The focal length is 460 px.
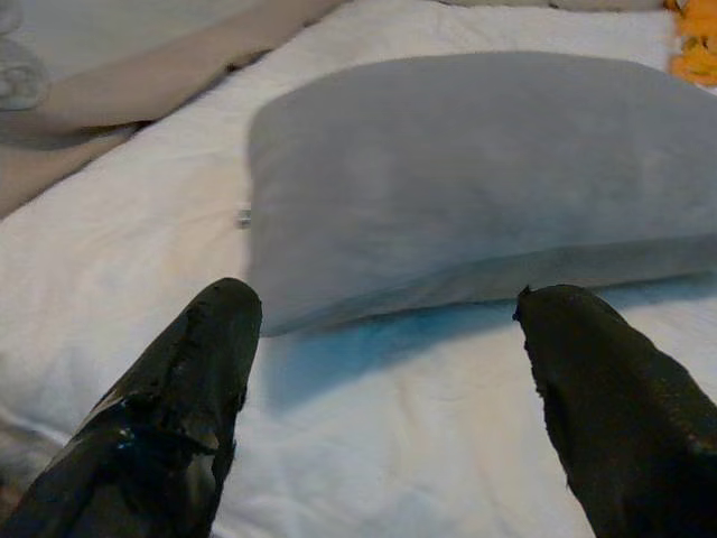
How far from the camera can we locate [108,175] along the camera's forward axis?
0.481m

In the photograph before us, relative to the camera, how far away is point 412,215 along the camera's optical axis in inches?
9.69

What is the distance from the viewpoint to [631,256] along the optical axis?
0.932 ft

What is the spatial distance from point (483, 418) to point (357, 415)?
0.079 meters

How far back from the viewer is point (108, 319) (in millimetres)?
343

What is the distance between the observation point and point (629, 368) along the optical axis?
0.068 metres

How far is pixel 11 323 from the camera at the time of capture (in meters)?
0.344

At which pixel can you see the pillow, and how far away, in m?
[483, 185], 0.255 m

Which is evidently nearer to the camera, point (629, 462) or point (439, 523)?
point (629, 462)

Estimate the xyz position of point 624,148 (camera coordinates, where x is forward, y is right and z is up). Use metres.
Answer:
(0.277, 0.163, 0.072)

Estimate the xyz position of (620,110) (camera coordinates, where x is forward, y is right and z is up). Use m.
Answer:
(0.297, 0.172, 0.102)

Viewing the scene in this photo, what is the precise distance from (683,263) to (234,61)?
635 mm

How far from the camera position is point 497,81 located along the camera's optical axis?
0.312 m

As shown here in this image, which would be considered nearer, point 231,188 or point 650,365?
point 650,365

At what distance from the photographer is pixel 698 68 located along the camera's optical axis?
2.249 ft

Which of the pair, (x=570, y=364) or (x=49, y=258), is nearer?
(x=570, y=364)

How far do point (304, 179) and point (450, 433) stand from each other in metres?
0.179

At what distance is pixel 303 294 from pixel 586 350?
0.172 metres
